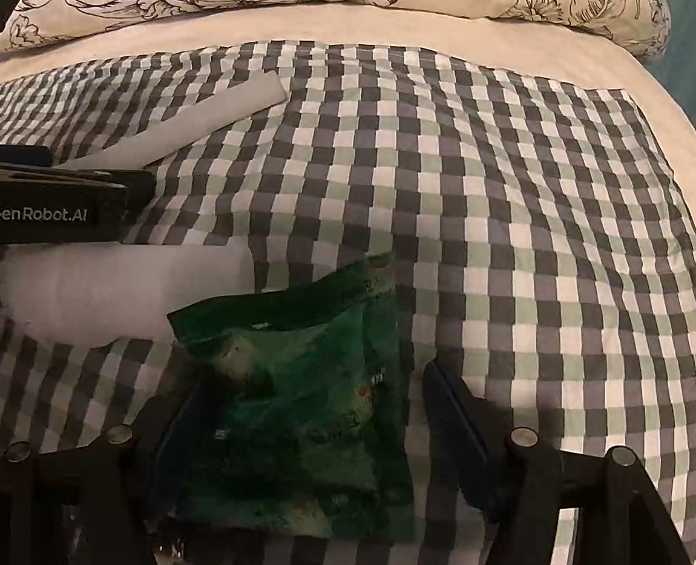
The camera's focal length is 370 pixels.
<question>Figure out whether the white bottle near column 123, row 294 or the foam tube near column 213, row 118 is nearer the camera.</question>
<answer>The white bottle sits closer.</answer>
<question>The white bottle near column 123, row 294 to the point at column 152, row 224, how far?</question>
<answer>Somewhere around 5.0 cm.</answer>
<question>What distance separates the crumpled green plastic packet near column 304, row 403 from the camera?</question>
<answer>It's 9.1 cm away.</answer>
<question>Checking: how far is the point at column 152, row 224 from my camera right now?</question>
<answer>Its depth is about 14.3 cm.</answer>
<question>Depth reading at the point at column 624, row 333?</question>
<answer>That's 11.8 cm.</answer>
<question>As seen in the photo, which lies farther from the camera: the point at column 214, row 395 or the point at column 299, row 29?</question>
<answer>The point at column 299, row 29 is deeper.</answer>
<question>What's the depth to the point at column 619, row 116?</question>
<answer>16.9 cm, roughly.</answer>
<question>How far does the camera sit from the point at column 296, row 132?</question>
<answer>Its depth is about 16.2 cm.</answer>
